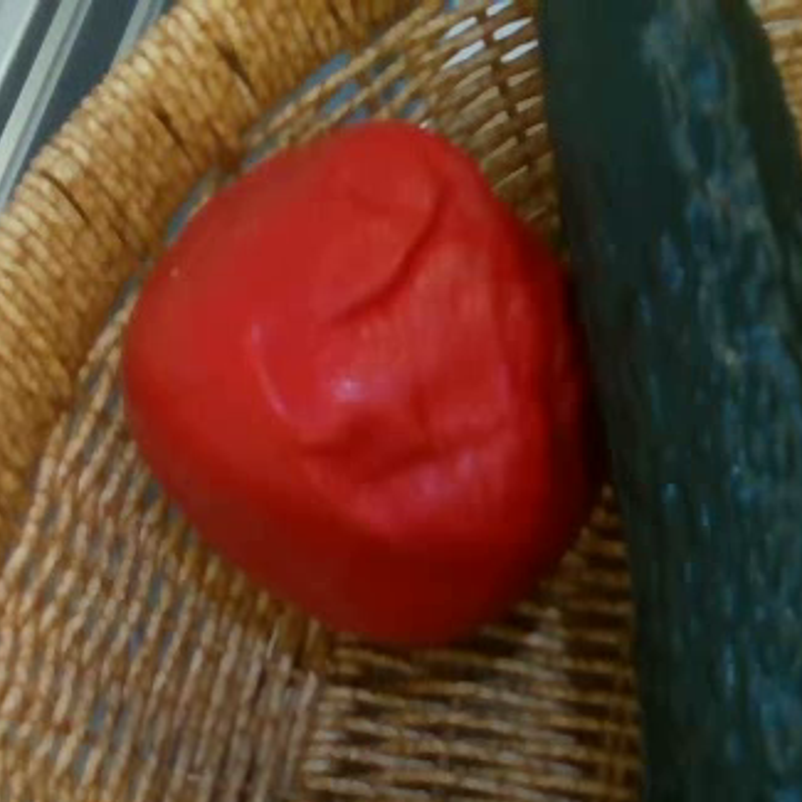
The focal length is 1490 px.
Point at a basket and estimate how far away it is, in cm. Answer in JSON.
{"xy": [70, 763], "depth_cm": 23.3}
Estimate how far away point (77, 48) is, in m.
0.351
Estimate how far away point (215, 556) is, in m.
0.251
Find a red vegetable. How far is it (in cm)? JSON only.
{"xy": [361, 408], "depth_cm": 20.4}
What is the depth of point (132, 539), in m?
0.241
